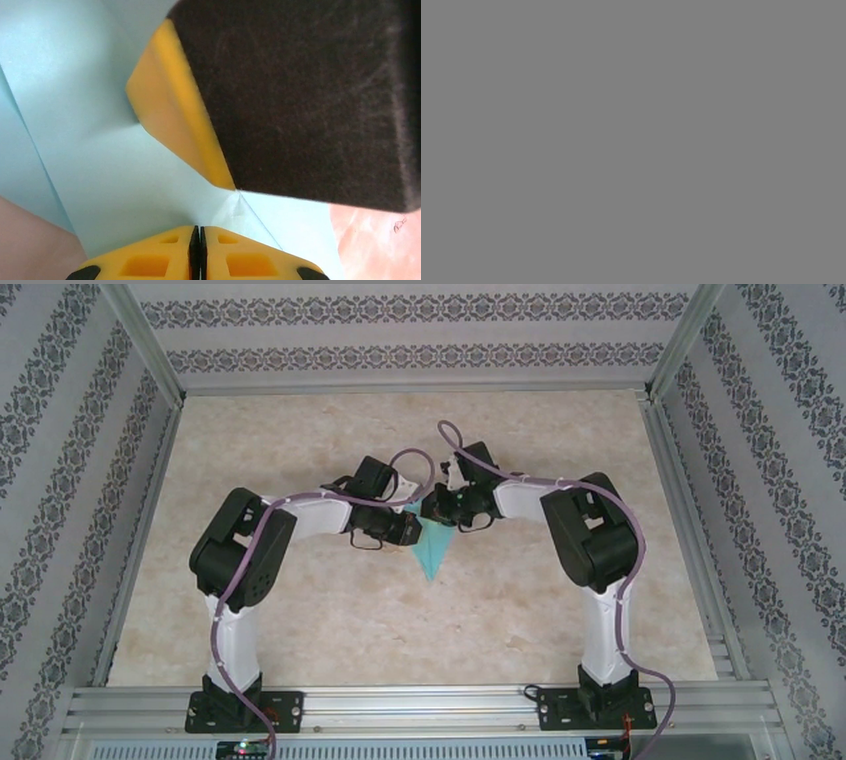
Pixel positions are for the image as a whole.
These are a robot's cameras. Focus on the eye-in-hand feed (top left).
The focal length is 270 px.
1. In this camera frame, is the paper located at (103, 144) above or below where the gripper is pointing, i.e. should it move up or down?
up
2. Side of the paper located at (103, 144) with respect to the end effector: left or right?
left
